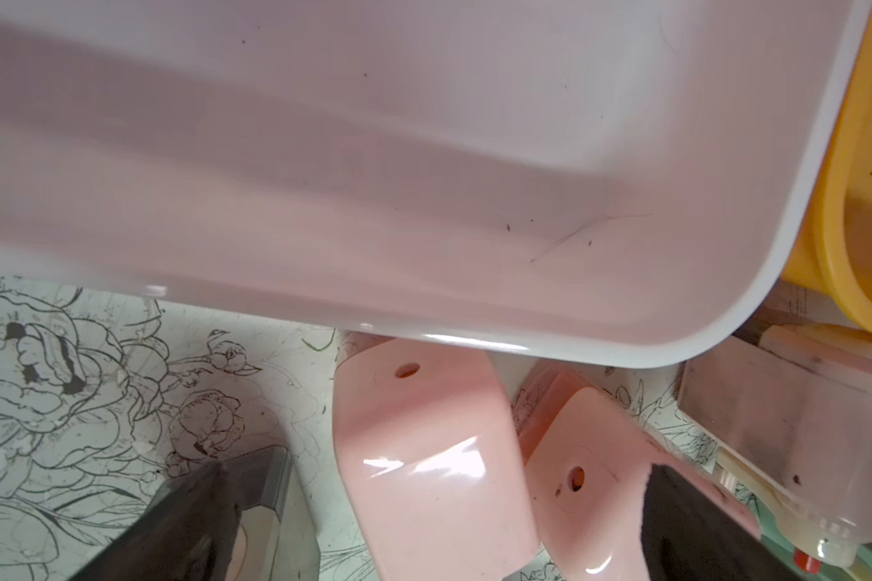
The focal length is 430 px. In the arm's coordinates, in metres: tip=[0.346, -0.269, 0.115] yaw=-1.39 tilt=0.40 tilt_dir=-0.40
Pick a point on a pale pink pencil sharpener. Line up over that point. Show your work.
Pale pink pencil sharpener: at (424, 429)
Spot straight below the gripper: (419, 423)
Gap right in the picture ≈ 0.002 m
Gap up in the picture ≈ -0.001 m
Picture right, in the arm's axes = (cos(yaw), sin(yaw)) = (cos(-1.39), sin(-1.39)) = (0.180, -0.984)
Picture up, in the arm's axes = (-sin(yaw), cos(yaw)) = (0.984, 0.180)
Move = gap right * picture right + gap up * picture up = 0.002 * (0.180, -0.984) + (-0.001) * (0.984, 0.180) = (-0.001, -0.002) m
Target = tip + move = (0.346, -0.269) + (-0.001, -0.002) = (0.345, -0.271) m
Distance to move = sqrt((-0.001)^2 + (-0.002)^2) = 0.002 m
Lined up already (within 0.02 m)? 0.002 < 0.02, so yes
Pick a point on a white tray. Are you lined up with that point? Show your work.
White tray: at (436, 105)
Spot straight below the gripper: (419, 423)
Gap right in the picture ≈ 0.021 m
Gap up in the picture ≈ 0.093 m
Picture right, in the arm's axes = (cos(yaw), sin(yaw)) = (cos(-1.39), sin(-1.39)) = (0.180, -0.984)
Picture up, in the arm's axes = (-sin(yaw), cos(yaw)) = (0.984, 0.180)
Move = gap right * picture right + gap up * picture up = 0.021 * (0.180, -0.984) + 0.093 * (0.984, 0.180) = (0.095, -0.004) m
Target = tip + move = (0.346, -0.269) + (0.095, -0.004) = (0.441, -0.273) m
Distance to move = sqrt(0.095^2 + (-0.004)^2) = 0.095 m
Lined up (within 0.02 m)? 0.095 >= 0.02, so no
